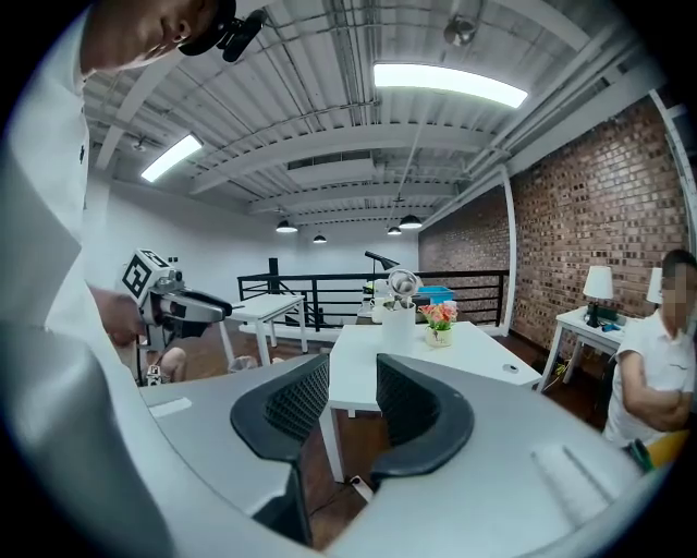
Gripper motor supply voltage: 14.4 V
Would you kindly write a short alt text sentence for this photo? A wide view from a gripper shows white tables, a small pot of flowers and people in white shirts in a room with a brick wall.
What's the distance from my viewpoint to the surface at [294, 142] (feet)? Just the number. 6.4
what depth is the surface at [449, 220] at
Give it in feet. Just the number. 13.3
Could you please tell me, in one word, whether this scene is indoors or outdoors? Indoors
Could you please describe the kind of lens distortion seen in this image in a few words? Strong fisheye distortion, dark corners
Quick one: the surface at [375, 344] or the surface at [376, 313], which is farther out from the camera? surface at [376, 313]
Range to the point near [399, 324] (feet)? Just the number. 1.9
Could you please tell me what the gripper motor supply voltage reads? 14.4 V
